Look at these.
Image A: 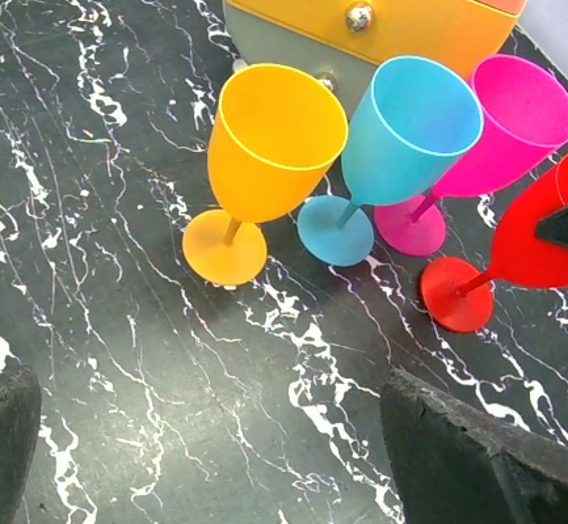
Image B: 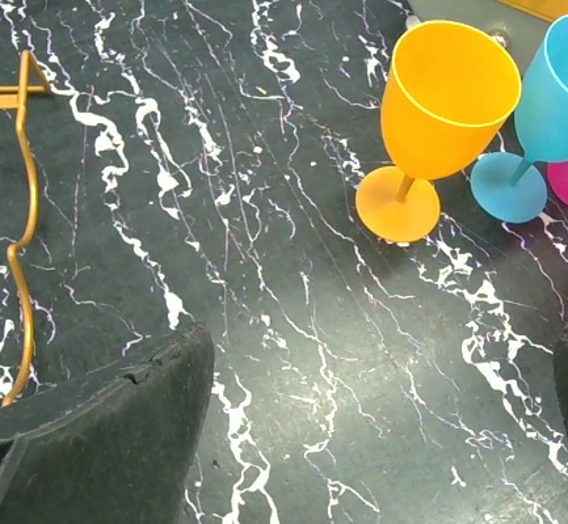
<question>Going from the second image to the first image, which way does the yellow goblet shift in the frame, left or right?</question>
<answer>left</answer>
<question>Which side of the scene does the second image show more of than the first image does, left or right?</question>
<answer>left</answer>
